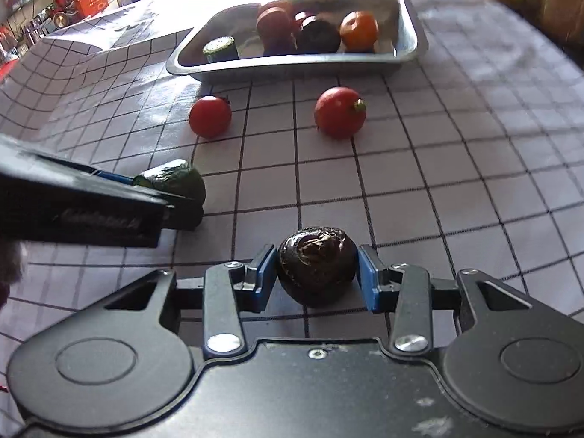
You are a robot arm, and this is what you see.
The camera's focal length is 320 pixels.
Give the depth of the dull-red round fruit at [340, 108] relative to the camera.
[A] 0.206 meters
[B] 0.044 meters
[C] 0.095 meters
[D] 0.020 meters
A
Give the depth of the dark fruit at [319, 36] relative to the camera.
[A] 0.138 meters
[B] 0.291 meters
B
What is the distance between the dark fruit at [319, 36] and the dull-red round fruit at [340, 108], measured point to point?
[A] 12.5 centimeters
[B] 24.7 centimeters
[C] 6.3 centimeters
A
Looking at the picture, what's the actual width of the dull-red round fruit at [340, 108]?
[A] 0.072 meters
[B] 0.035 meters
B
